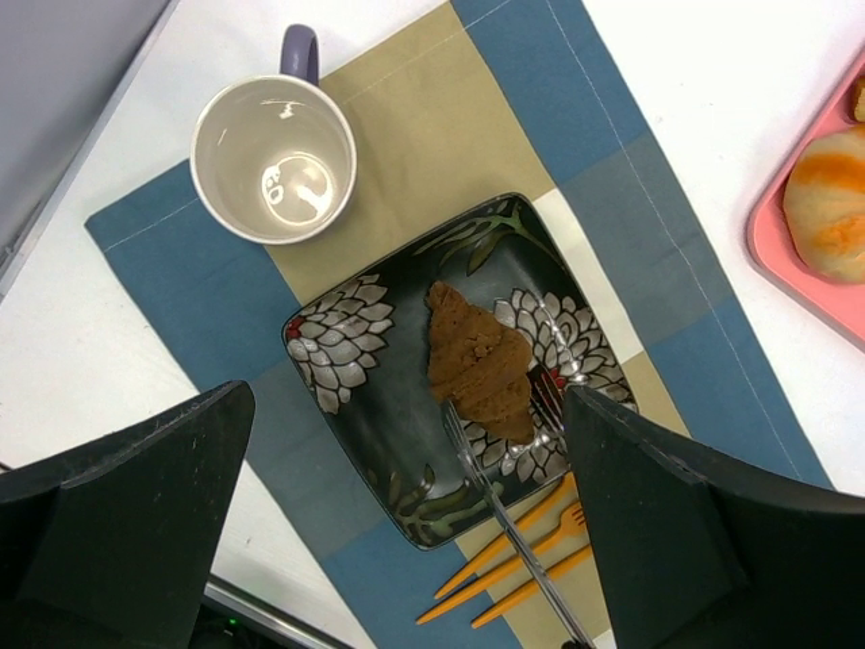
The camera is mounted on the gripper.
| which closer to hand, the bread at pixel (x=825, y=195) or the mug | mug |
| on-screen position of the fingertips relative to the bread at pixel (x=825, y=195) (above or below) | below |
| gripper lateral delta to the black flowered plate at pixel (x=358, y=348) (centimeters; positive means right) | -4.2 |
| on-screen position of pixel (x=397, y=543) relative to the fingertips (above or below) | below |
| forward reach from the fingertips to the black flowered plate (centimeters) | 14.1 |
